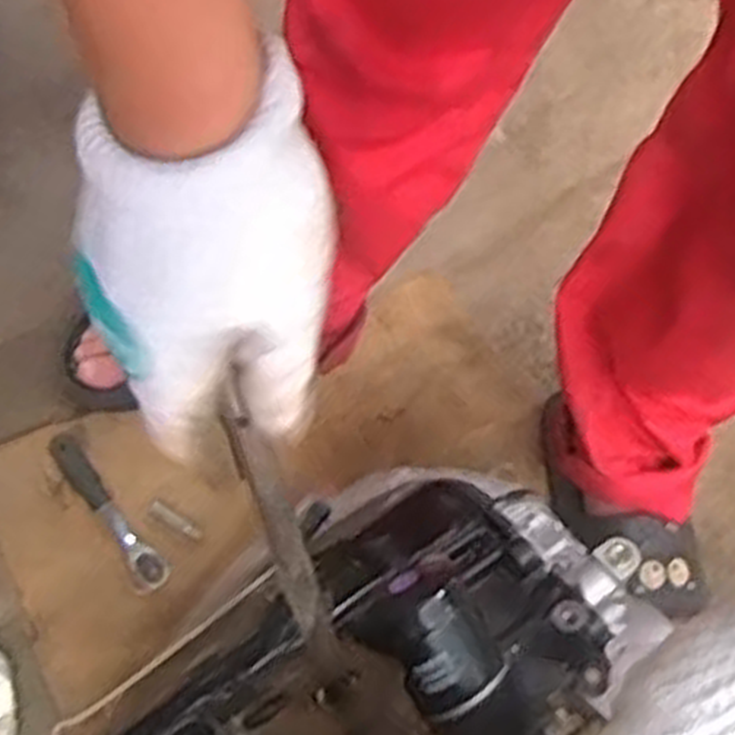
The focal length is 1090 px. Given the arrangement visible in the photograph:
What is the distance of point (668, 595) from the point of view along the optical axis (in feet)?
2.85

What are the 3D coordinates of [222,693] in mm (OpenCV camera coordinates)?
(-90, 202, 679)

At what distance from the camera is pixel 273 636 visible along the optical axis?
28.05 inches

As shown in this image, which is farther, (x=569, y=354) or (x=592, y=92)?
(x=592, y=92)

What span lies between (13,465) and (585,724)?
53.4cm

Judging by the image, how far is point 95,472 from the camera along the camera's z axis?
90.7cm

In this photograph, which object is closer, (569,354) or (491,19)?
(491,19)

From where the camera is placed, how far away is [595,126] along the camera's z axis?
1171 millimetres

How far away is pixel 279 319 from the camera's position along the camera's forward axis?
0.34m

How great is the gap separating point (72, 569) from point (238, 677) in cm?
27.4

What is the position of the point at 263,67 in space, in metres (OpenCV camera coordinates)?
(-0.030, -0.087, 0.313)

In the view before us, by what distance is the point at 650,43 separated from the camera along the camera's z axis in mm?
1229

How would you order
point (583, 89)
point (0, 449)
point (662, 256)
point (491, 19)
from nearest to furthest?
point (491, 19) → point (662, 256) → point (0, 449) → point (583, 89)

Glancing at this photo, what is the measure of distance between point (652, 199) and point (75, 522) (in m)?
0.53

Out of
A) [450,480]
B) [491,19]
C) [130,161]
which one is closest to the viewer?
[130,161]

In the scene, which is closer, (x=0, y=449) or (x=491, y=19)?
(x=491, y=19)

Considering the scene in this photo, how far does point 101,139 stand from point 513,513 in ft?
1.56

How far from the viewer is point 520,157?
1.14m

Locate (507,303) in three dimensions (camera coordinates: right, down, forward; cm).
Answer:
(13.9, -6.4, 107.7)

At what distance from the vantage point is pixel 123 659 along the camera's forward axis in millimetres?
872

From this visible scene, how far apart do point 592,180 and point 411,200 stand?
0.43m

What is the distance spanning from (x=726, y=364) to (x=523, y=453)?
0.989 ft

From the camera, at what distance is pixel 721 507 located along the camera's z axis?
3.203 ft
